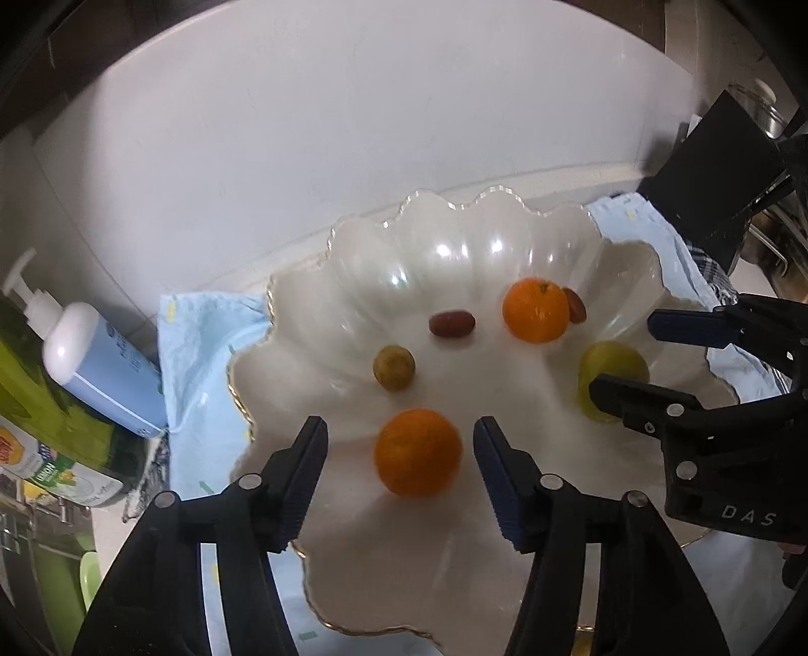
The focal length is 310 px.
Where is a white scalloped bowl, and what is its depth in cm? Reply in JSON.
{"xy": [433, 568], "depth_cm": 11.7}
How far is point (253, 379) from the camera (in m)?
0.148
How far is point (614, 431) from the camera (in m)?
0.155
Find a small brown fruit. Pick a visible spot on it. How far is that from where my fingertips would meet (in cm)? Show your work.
Where the fingertips would meet: at (399, 423), depth: about 13.1 cm
Small brown fruit: at (394, 363), depth: about 18.4 cm
Ahead = object depth - fingertip depth = 18.4 - 13.1 = 5.3 cm
Right of the fingertips: about -0.3 cm
Down from the fingertips: about -2.3 cm
Straight-line distance = sqrt(ahead^2 + right^2 + down^2) = sqrt(5.3^2 + (-0.3)^2 + (-2.3)^2) = 5.8 cm
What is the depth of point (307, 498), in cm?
8.7
